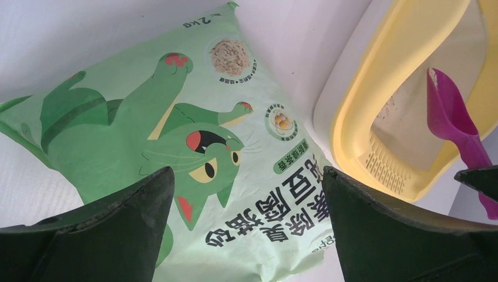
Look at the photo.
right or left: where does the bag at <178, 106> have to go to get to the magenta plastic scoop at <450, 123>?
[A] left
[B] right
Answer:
[B]
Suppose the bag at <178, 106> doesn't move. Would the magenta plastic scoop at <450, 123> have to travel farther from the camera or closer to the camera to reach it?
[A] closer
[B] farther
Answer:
[A]
